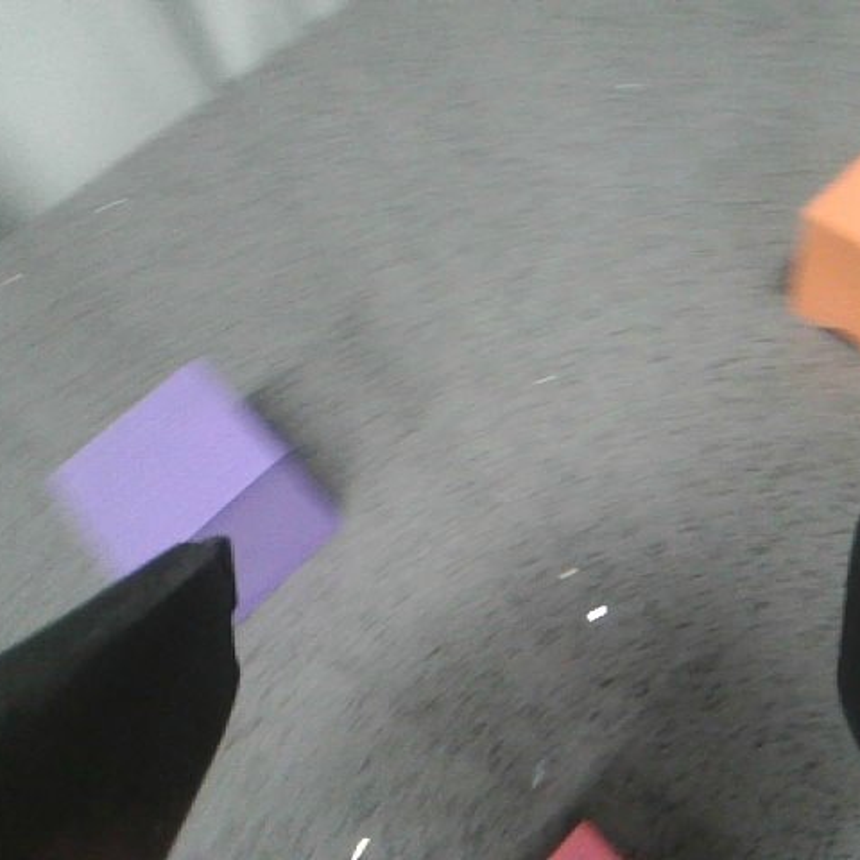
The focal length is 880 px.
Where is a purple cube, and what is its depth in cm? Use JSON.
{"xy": [187, 466], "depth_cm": 30.5}
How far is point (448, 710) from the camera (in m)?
0.306
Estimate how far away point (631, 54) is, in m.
0.466
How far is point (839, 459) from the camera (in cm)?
32.6
